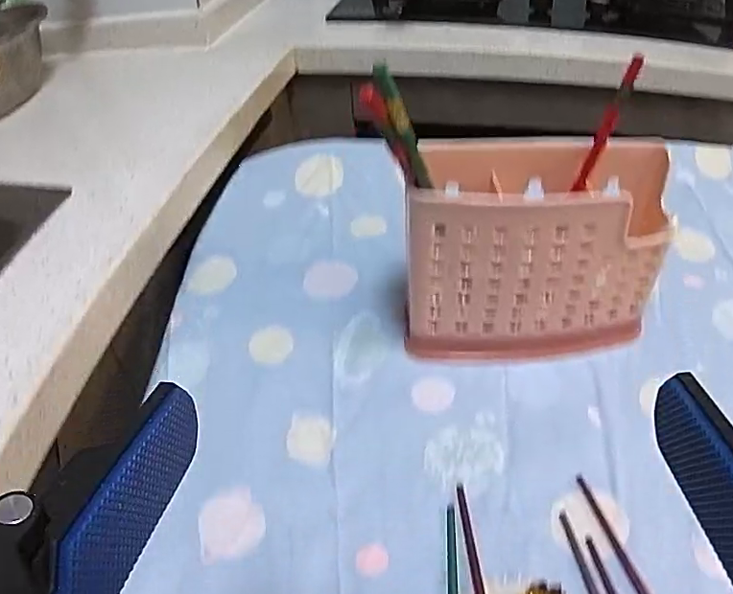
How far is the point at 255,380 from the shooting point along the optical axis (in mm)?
422

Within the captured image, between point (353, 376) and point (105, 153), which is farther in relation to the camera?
point (105, 153)

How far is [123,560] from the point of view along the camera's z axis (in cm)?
8.5

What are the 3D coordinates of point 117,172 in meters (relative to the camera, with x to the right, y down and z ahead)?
(-0.248, -0.115, 0.538)

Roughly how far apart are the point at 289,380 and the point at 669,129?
26.20 inches

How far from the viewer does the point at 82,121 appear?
2.083 ft

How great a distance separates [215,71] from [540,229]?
21.25 inches

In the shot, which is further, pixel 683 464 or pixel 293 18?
pixel 293 18

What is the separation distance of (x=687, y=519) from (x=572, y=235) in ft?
0.659

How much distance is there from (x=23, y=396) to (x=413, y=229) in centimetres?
27.9

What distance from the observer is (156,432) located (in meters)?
0.102

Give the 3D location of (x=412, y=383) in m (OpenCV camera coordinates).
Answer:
(0.032, 0.062, 0.416)

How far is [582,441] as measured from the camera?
0.370 meters

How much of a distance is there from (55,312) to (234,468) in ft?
0.574

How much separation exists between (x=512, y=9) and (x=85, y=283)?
0.768 metres

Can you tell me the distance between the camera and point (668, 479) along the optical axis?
1.114ft

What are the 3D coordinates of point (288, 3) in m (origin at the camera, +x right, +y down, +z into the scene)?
(-0.146, -0.506, 0.934)

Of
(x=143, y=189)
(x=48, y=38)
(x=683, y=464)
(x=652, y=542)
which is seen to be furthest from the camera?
(x=48, y=38)

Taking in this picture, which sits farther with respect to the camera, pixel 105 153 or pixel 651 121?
pixel 651 121

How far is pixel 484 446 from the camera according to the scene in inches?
14.76

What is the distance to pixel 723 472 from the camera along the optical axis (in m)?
0.080

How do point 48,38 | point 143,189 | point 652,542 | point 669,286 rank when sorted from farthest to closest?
1. point 48,38
2. point 143,189
3. point 669,286
4. point 652,542

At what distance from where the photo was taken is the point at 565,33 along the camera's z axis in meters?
0.773
